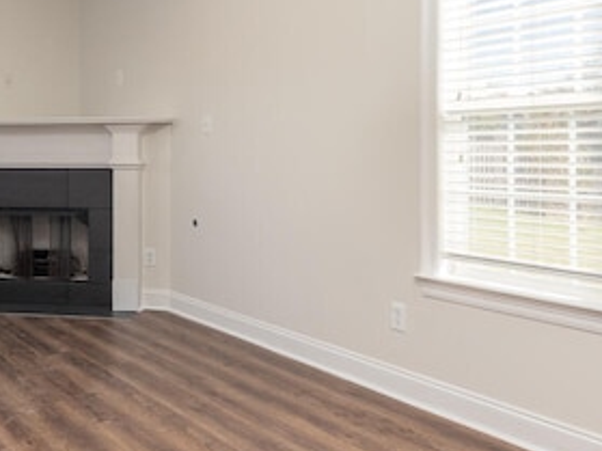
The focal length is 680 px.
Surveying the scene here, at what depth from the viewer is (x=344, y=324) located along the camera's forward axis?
3.67m

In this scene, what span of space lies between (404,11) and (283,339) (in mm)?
1929

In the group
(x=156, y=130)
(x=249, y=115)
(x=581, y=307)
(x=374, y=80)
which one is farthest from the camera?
(x=156, y=130)

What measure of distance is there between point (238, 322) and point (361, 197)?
1336 mm

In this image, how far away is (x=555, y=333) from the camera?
111 inches

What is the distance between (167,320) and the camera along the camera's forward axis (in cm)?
469

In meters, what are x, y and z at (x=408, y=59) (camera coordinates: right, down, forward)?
(0.48, -0.77, 3.22)

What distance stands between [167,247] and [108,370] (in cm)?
154

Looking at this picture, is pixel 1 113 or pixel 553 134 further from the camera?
pixel 1 113

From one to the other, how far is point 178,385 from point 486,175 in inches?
69.7

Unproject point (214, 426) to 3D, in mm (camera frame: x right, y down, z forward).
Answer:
(-383, 855, 2953)

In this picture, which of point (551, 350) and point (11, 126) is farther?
point (11, 126)

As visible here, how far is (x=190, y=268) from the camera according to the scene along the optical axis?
4802 mm

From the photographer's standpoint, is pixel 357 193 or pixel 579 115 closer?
pixel 579 115

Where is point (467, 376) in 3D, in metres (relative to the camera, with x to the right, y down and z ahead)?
(0.69, 0.64, 3.13)

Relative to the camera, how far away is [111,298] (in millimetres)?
4942

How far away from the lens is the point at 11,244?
5.21 metres

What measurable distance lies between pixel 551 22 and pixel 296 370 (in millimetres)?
2087

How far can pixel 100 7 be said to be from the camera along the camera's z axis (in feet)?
18.5

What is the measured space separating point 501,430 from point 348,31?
6.45 feet

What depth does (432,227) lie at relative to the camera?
3.23 m

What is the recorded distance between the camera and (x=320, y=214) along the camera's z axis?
12.4ft

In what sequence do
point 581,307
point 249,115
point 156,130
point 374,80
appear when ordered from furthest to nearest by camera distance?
point 156,130 > point 249,115 > point 374,80 > point 581,307
